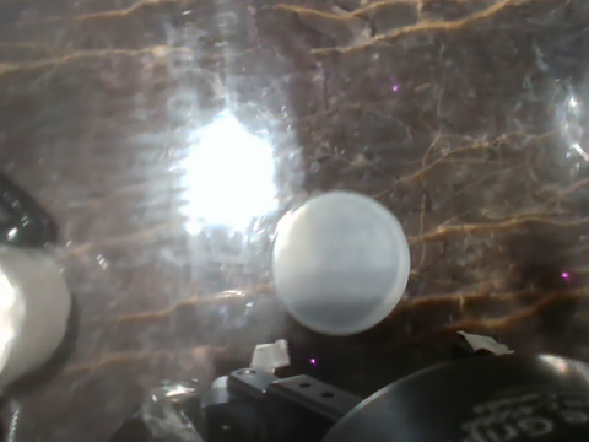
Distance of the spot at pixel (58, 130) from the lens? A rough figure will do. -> Measured from the camera, the spot at pixel (58, 130) is 0.27 m away.
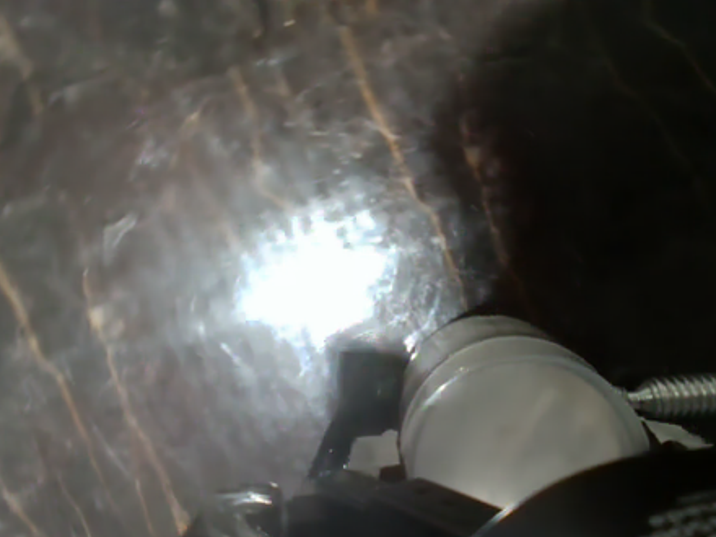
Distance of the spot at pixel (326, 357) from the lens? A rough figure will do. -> Measured from the camera, the spot at pixel (326, 357) is 0.27 m away.
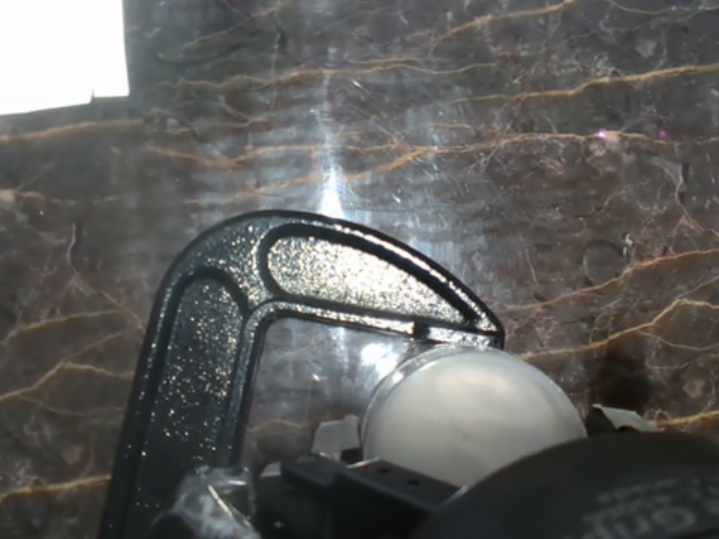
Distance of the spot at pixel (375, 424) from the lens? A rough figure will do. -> Measured from the camera, the spot at pixel (375, 424) is 0.21 m away.
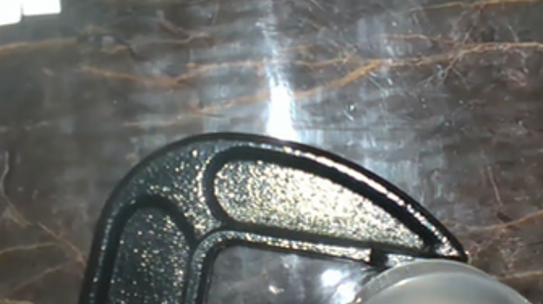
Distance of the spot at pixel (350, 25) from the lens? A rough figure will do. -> Measured from the camera, the spot at pixel (350, 25) is 0.30 m away.
